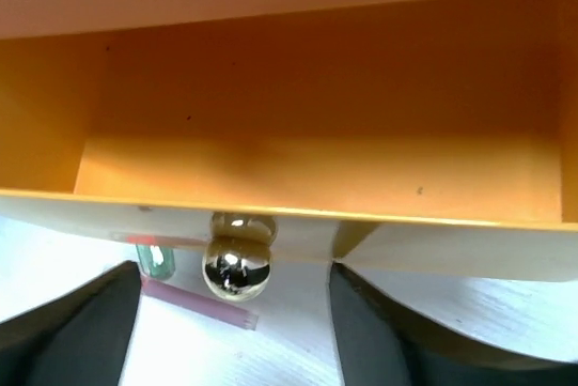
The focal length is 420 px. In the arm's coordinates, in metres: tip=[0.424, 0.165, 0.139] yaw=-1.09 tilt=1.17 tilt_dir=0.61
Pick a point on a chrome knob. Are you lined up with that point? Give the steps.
Chrome knob: pixel (235, 265)
Going straight down, the gripper lands at: (233, 272)
Error right in the image ≈ 0.008 m
Error up in the image ≈ -0.001 m
Image right, in the arm's axes = (cos(yaw), sin(yaw)) = (cos(-1.09), sin(-1.09)) = (0.462, -0.887)
Image up, in the arm's axes = (-sin(yaw), cos(yaw)) = (0.887, 0.462)
Move = error right * image right + error up * image up = 0.008 * (0.462, -0.887) + (-0.001) * (0.887, 0.462) = (0.003, -0.008) m
Goal = tip + move = (0.424, 0.165) + (0.003, -0.008) = (0.427, 0.157) m
Length of the move = sqrt(0.003^2 + (-0.008)^2) = 0.009 m
Lined up (within 0.02 m)? 0.009 < 0.02, so yes
